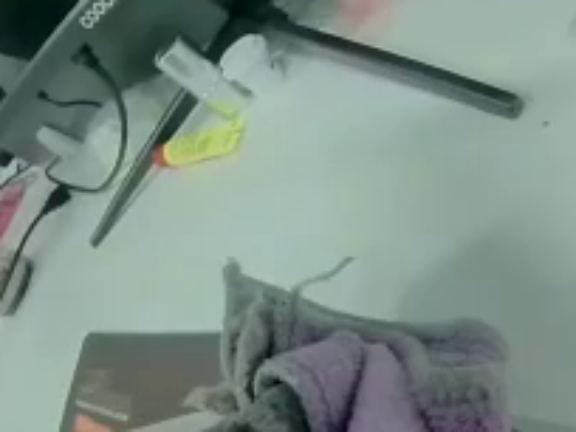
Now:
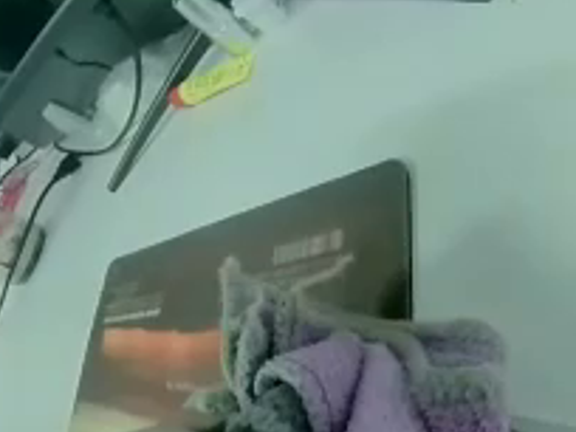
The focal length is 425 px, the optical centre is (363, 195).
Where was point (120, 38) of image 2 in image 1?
[101, 86]
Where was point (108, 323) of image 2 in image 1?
[81, 407]
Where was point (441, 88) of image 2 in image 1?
[446, 239]
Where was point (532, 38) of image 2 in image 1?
[565, 191]
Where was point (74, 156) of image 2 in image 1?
[65, 189]
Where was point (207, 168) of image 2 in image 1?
[184, 256]
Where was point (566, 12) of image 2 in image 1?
out of view
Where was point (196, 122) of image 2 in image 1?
[179, 191]
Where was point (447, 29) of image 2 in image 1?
[461, 150]
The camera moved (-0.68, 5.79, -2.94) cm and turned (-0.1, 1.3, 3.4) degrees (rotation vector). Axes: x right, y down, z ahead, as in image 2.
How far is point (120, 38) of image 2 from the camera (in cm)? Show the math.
Same point in image 1: (101, 86)
Lens distortion: too large to triangulate
Depth by eye ~ 34.9 cm
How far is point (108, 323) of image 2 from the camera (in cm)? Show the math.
Same point in image 1: (81, 407)
Lens distortion: too large to triangulate
Depth by eye ~ 24.4 cm
